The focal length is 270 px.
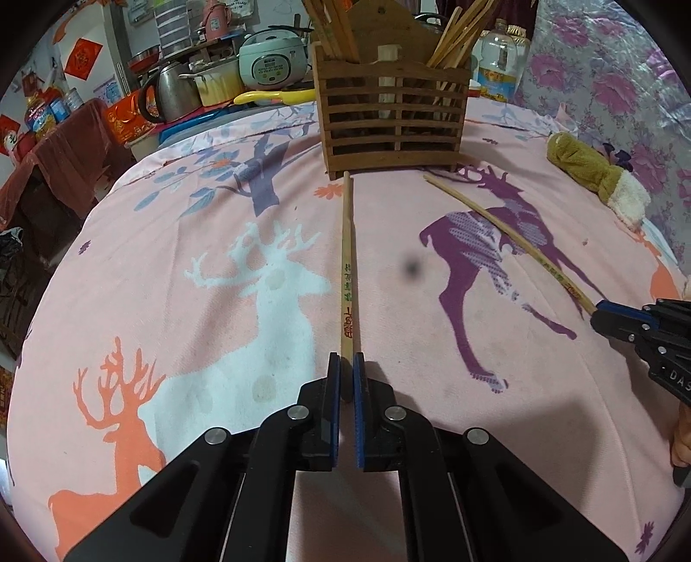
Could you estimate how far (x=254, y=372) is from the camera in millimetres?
127

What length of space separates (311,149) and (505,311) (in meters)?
0.269

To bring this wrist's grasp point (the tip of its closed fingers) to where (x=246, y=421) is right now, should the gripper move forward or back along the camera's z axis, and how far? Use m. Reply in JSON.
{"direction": "back", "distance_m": 0.019}

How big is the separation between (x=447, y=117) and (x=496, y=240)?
0.136m

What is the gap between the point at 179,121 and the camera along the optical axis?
23.52 inches

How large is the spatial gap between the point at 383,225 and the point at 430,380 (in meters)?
0.117

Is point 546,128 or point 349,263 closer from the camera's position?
point 349,263

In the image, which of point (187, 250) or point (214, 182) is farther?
point (214, 182)

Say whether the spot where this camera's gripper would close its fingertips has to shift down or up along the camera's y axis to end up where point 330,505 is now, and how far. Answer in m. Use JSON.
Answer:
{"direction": "down", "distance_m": 0.056}

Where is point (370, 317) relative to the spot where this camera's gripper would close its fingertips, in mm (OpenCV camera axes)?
(13, -22, 15)

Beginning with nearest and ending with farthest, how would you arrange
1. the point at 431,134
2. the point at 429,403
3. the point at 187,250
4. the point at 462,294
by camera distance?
the point at 429,403, the point at 462,294, the point at 187,250, the point at 431,134

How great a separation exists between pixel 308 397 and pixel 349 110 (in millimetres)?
222

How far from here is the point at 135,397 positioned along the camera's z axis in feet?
0.371

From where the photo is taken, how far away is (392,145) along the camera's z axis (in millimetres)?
226

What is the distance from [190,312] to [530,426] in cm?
20.9

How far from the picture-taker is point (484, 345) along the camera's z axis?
0.131 meters

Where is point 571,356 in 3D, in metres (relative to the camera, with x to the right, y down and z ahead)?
(0.143, 0.039, 0.121)

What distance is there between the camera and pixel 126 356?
129 millimetres

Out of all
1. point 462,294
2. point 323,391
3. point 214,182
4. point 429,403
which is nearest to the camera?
point 323,391

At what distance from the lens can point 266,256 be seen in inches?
6.89

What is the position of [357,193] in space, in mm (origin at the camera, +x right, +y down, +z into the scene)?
(9, -87, 219)

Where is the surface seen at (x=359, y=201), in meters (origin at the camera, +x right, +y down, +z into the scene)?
(0.010, -0.077, 0.211)

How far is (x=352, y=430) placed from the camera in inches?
4.33

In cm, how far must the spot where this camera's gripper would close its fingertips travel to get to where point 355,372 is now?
2.3

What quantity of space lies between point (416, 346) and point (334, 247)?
87 millimetres

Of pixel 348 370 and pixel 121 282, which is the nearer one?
pixel 348 370

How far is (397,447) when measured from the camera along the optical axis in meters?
0.070
